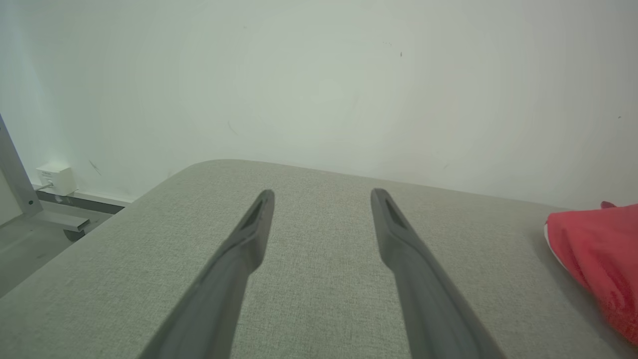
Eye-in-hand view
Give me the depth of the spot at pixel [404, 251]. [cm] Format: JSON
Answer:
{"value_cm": 7.5}
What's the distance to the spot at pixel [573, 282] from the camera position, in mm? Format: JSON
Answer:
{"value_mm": 274}
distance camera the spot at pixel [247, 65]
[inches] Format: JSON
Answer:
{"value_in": 22.8}
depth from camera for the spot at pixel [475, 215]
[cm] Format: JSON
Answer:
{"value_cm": 39.1}
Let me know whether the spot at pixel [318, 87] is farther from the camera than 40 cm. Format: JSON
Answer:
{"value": true}
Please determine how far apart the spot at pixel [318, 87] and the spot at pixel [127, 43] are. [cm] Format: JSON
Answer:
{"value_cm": 49.9}
